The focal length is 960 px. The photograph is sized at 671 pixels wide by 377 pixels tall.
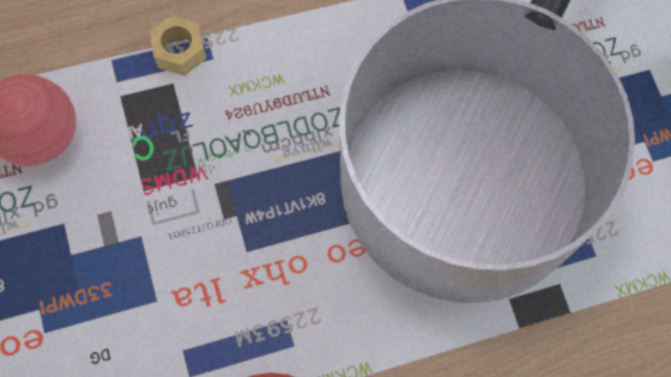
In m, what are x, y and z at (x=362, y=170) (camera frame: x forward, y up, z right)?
(0.631, 0.012, 0.018)

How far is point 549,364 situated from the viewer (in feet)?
1.953

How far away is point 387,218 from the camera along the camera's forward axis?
62.1 cm

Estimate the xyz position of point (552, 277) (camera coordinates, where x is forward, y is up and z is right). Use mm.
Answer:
(613, -57, 140)

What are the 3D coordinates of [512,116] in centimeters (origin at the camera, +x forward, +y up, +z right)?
(64.5, 4.9, 11.9)

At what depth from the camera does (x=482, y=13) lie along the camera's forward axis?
1.923 feet

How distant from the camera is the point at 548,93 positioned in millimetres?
637

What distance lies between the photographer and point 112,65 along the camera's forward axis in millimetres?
658

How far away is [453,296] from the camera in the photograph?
0.591m

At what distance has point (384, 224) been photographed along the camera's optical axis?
524 millimetres

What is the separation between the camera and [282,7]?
2.216 feet

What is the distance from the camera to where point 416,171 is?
631 millimetres
